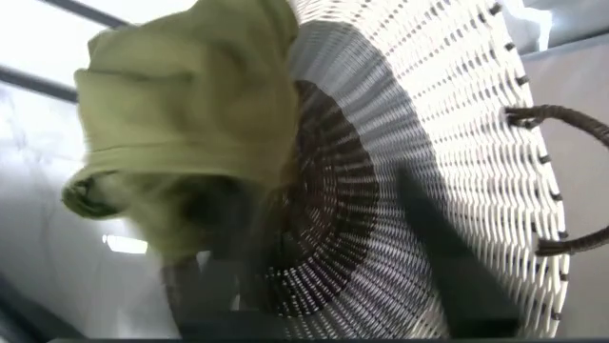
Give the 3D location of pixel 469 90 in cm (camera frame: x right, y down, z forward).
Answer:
(17.9, -8.6, 33.2)

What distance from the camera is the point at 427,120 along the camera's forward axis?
0.405 m

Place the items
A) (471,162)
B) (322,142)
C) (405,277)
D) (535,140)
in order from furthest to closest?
(322,142) > (405,277) > (471,162) > (535,140)

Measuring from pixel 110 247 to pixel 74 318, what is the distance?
0.127m

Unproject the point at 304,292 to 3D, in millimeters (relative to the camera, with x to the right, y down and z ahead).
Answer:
(4, 231, 592)

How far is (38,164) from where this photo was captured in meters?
0.513

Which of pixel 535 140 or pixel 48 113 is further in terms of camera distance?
pixel 48 113

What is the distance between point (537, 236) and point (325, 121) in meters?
0.383

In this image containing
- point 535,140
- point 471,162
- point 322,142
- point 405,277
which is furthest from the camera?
point 322,142

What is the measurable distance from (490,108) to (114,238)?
0.610 m

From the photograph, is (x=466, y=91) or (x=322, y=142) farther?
(x=322, y=142)

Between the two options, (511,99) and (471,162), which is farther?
(471,162)

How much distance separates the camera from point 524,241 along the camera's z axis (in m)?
0.329

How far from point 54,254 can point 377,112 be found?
1.916 ft

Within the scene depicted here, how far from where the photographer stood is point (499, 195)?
0.351m

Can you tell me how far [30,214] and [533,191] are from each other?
2.351 feet

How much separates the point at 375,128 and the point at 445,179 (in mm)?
139

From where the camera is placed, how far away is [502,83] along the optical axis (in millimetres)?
296

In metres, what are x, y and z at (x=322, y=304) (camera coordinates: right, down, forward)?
(0.034, 0.238, 0.552)

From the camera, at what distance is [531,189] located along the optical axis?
0.314 metres

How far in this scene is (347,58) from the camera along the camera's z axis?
1.445 feet

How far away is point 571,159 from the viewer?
819 mm

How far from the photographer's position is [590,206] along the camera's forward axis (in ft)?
2.500
